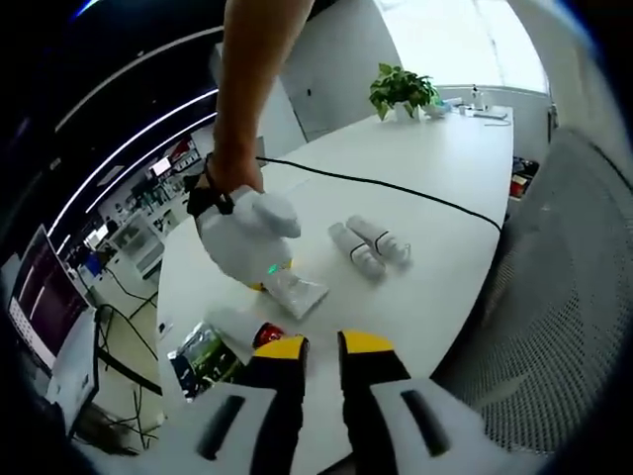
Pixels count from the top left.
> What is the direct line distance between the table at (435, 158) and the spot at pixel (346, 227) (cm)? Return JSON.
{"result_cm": 37.7}
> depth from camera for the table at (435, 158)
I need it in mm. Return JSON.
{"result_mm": 487}
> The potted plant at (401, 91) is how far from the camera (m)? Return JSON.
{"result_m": 0.806}
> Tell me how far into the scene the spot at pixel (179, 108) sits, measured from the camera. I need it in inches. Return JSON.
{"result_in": 123.9}
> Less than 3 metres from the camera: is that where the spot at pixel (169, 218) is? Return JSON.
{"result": true}
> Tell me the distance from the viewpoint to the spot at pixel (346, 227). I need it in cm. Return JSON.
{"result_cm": 33.4}
